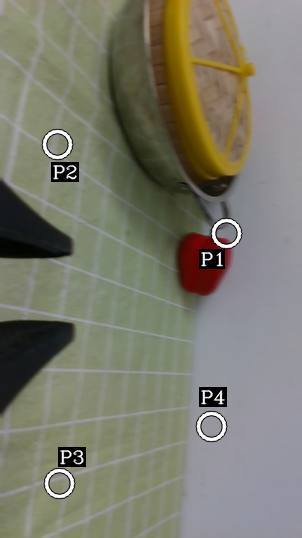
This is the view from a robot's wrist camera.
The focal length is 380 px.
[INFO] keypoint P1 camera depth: 0.58 metres
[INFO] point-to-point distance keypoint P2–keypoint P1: 0.32 metres
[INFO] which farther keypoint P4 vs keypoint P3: keypoint P4
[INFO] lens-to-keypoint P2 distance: 0.34 metres
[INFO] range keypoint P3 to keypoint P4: 0.26 metres
